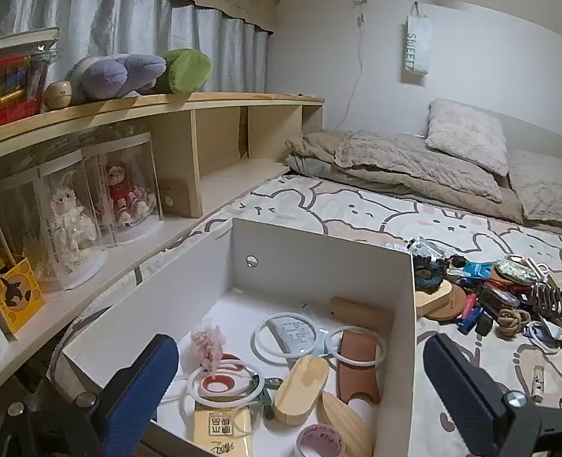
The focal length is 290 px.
Operator: What depth would a depth sensor at the camera report for the yellow packet near (221, 432)?
Robot: 0.210 m
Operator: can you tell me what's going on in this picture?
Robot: a gripper's two dark fingers are in front of a white box holding assorted items, sitting by a bed with more clutter on it and a wooden shelf with dolls and plush toys to the left.
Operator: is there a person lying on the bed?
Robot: no, nobody is on the bed.
Operator: Can you tell if the point at (77, 170) is closer to the camera than the spot near (357, 373)? (yes/no)
Robot: No
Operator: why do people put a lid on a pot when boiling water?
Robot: the lid traps heat so the water boils faster.
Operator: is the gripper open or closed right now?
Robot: it's wide open
Operator: Tell me the distance from the viewpoint to the pink frilly tuft near (207, 346).
Robot: 0.307 m
